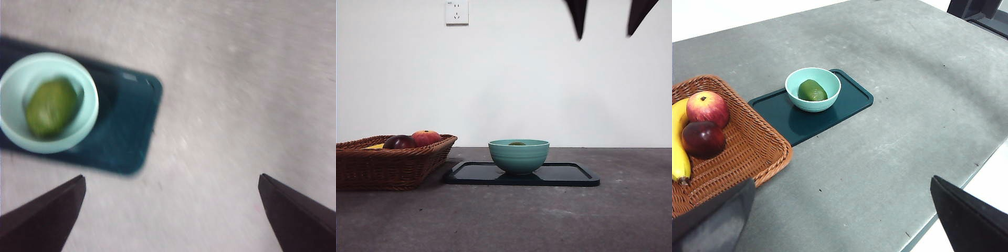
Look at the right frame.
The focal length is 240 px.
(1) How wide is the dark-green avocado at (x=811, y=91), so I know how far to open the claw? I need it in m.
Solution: About 0.059m.
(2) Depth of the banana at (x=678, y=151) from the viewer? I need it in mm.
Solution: About 392mm.
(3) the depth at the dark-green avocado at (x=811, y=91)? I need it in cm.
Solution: About 52.9cm.
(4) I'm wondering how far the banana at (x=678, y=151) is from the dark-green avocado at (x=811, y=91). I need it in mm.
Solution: About 271mm.
